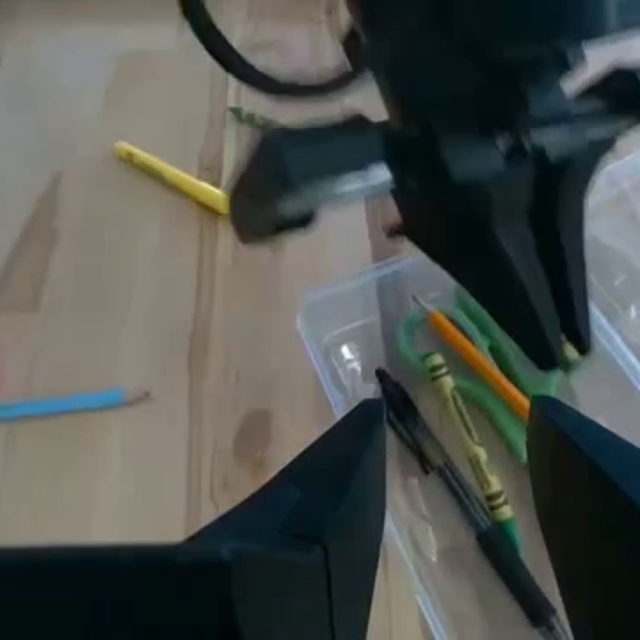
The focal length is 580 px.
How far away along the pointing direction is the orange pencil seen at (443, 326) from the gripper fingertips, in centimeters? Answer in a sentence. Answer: In the pointing direction, the distance still to close between the jaws and the orange pencil seen at (443, 326) is 16.8 cm.
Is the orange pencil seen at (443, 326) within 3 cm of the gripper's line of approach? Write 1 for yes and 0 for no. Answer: 0
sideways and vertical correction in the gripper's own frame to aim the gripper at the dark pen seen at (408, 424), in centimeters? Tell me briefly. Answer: It's 0.7 cm left and 8.0 cm down.
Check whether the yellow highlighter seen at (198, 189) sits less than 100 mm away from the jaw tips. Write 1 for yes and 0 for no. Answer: 0
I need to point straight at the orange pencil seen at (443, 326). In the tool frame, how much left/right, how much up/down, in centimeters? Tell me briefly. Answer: Move 1.1 cm right and 4.3 cm down.
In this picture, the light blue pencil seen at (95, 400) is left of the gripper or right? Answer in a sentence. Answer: With respect to the fingers, the light blue pencil seen at (95, 400) is located on the left.
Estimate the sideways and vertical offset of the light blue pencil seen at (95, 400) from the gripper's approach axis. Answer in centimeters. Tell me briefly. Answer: It's 15.8 cm left and 7.6 cm down.
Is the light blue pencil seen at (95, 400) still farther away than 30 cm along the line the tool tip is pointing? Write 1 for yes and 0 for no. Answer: 0
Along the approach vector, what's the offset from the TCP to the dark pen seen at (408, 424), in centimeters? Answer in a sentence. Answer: The remaining forward travel before the fingers are even with the dark pen seen at (408, 424) is 13.7 cm.
